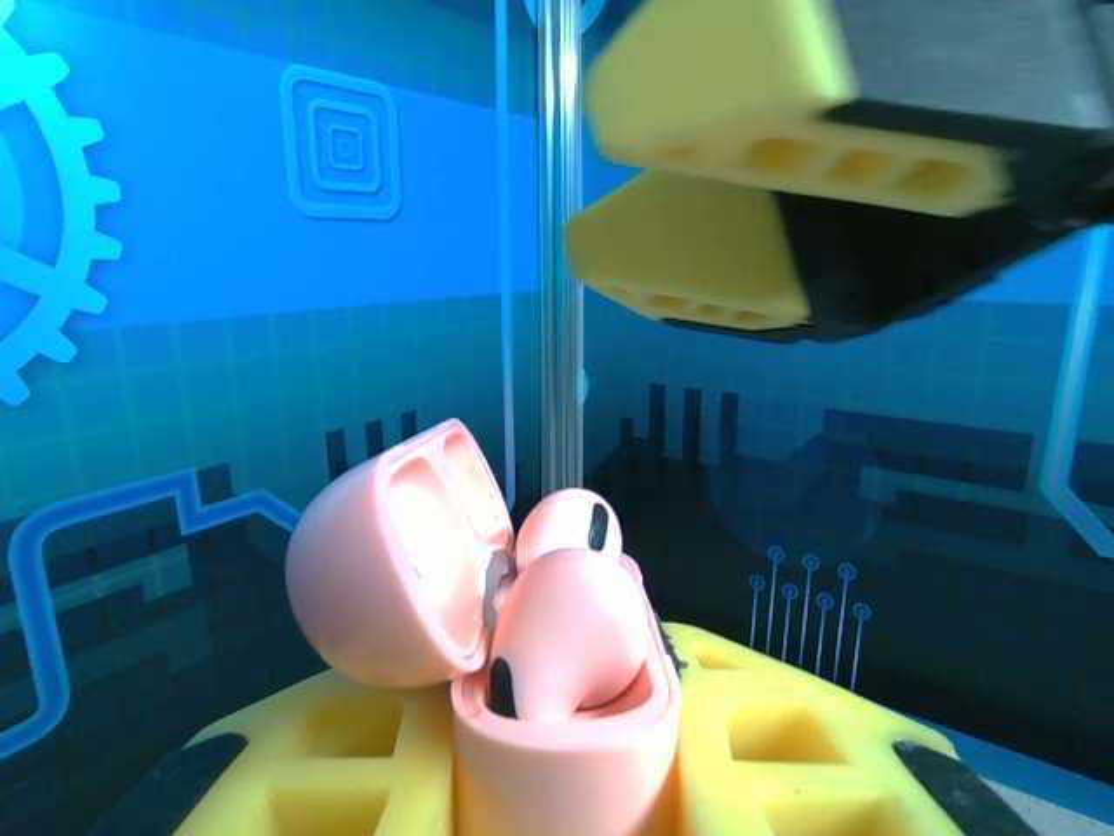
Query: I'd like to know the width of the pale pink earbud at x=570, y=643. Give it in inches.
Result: About 0.6 inches.
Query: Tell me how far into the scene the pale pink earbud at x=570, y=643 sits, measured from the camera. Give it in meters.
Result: The camera is 0.060 meters from the pale pink earbud at x=570, y=643.
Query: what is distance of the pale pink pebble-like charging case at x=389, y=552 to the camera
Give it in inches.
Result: The camera is 2.3 inches from the pale pink pebble-like charging case at x=389, y=552.
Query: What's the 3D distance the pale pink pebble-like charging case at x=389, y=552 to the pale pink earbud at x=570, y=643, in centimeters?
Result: Best guess: 1.8 centimeters.
